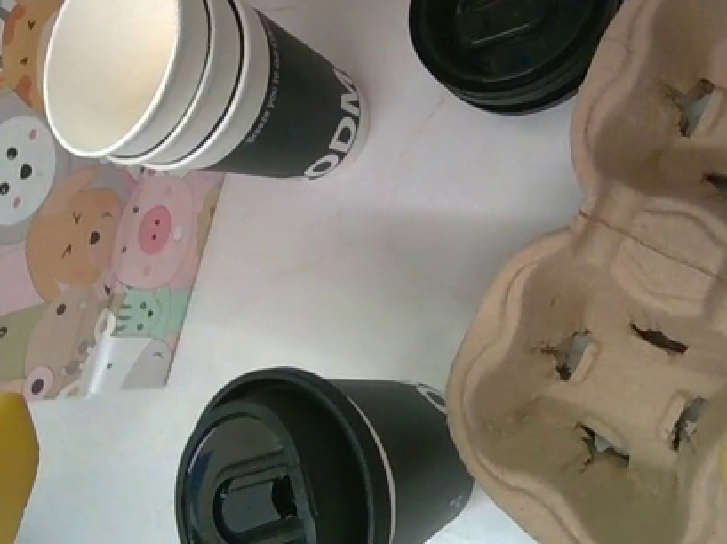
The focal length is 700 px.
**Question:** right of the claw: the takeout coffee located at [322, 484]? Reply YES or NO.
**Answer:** NO.

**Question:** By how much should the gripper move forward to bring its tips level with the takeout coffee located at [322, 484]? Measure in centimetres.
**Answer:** 8.2 centimetres.

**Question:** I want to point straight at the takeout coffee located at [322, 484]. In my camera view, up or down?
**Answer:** Down.

